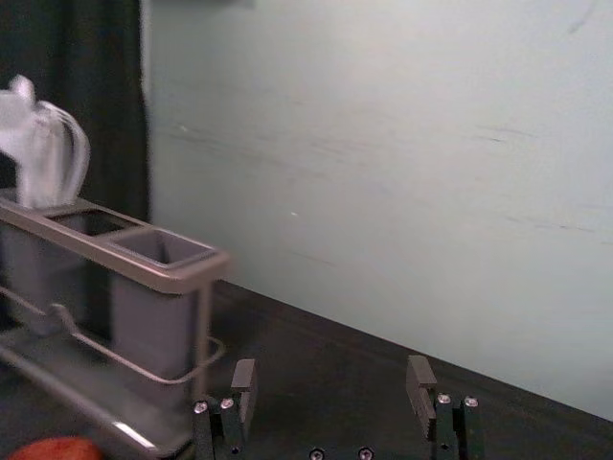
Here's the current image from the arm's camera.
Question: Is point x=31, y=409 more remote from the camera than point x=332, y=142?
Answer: no

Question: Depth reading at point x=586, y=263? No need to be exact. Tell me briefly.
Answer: The z-distance from the camera to point x=586, y=263 is 64 cm.

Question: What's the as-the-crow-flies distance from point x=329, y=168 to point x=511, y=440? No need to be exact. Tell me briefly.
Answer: Point x=329, y=168 and point x=511, y=440 sit about 57 cm from each other.

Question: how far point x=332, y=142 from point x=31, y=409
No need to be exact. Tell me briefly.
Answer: The 3D distance between point x=332, y=142 and point x=31, y=409 comes to 64 cm.

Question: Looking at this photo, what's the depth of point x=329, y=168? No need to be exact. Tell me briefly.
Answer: The range from the camera to point x=329, y=168 is 79 cm.

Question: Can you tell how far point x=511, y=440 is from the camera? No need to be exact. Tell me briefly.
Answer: The distance between the lens and point x=511, y=440 is 36 cm.

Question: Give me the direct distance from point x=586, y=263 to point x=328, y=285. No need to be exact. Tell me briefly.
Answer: As the crow flies, point x=586, y=263 to point x=328, y=285 is 49 cm.

